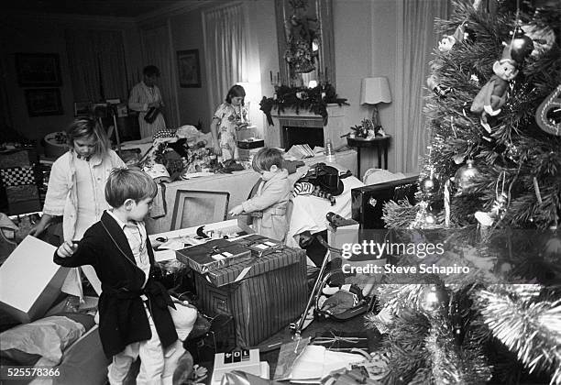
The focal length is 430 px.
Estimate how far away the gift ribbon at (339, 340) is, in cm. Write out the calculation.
Edge pixels: (311, 339), (368, 340)
Actual size ≈ 27.7 cm
Apparent size = sqrt((368 - 311)^2 + (340 - 339)^2) = 57 px
Depth = focal length * actual size / apparent size = 430 * 27.7 / 57 = 209.0 cm
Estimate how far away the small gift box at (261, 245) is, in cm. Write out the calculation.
Edge pixels: (238, 237), (281, 251)
Actual size ≈ 23.7 cm
Apparent size = sqrt((281 - 238)^2 + (251 - 237)^2) = 45 px
Depth = focal length * actual size / apparent size = 430 * 23.7 / 45 = 226.5 cm
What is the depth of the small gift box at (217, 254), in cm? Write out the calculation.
Edge pixels: (184, 264), (245, 246)
Actual size ≈ 30.8 cm
Apparent size = sqrt((245 - 184)^2 + (264 - 246)^2) = 64 px
Depth = focal length * actual size / apparent size = 430 * 30.8 / 64 = 206.9 cm
